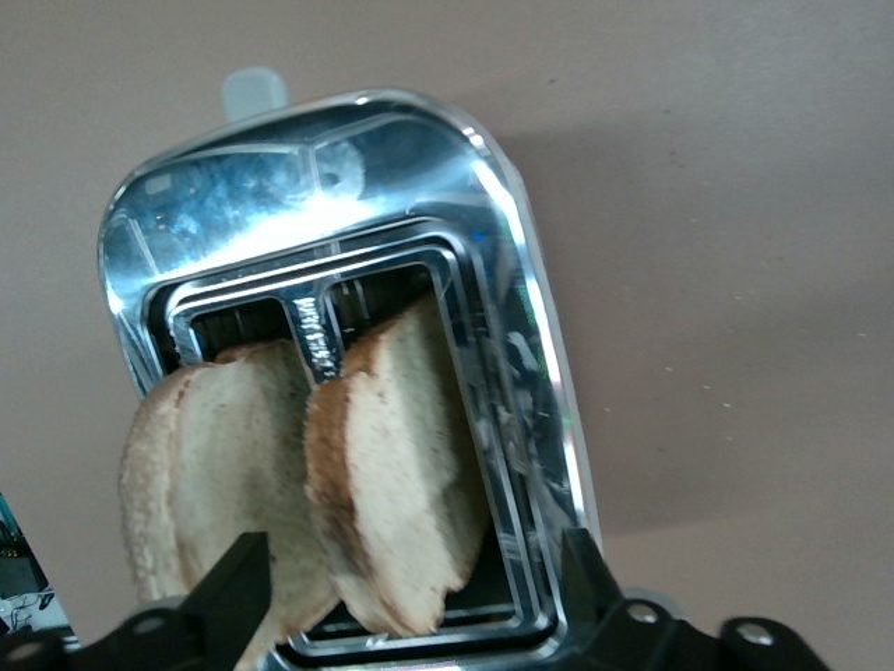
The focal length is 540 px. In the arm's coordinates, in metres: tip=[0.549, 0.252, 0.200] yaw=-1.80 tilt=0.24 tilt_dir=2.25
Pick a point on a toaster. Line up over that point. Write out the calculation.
Toaster: pixel (299, 222)
Going straight down, the gripper lands at: (424, 526)
Offset right in the picture ≈ -0.039 m
Offset up in the picture ≈ 0.096 m
Picture right, in the arm's axes = (cos(yaw), sin(yaw)) = (cos(-1.80), sin(-1.80)) = (-0.227, -0.974)
Picture up, in the arm's axes = (-sin(yaw), cos(yaw)) = (0.974, -0.227)
Move = offset right × picture right + offset up × picture up = -0.039 × (-0.227, -0.974) + 0.096 × (0.974, -0.227) = (0.102, 0.016) m
Target = tip + move = (0.549, 0.252) + (0.102, 0.016) = (0.651, 0.268) m
Length of the move = √(0.102² + 0.016²) = 0.103 m
Lined up before moving (within 0.02 m)? 0.103 ≥ 0.02, so no
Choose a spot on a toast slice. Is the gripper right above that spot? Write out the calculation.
Toast slice: pixel (396, 488)
Going straight down, the gripper lands at: (424, 526)
Offset right in the picture ≈ -0.009 m
Offset up in the picture ≈ 0.015 m
Picture right, in the arm's axes = (cos(yaw), sin(yaw)) = (cos(-1.80), sin(-1.80)) = (-0.227, -0.974)
Picture up, in the arm's axes = (-sin(yaw), cos(yaw)) = (0.974, -0.227)
Move = offset right × picture right + offset up × picture up = -0.009 × (-0.227, -0.974) + 0.015 × (0.974, -0.227) = (0.017, 0.005) m
Target = tip + move = (0.549, 0.252) + (0.017, 0.005) = (0.566, 0.257) m
Length of the move = √(0.017² + 0.005²) = 0.018 m
Lined up (within 0.02 m)? 0.018 < 0.02, so yes
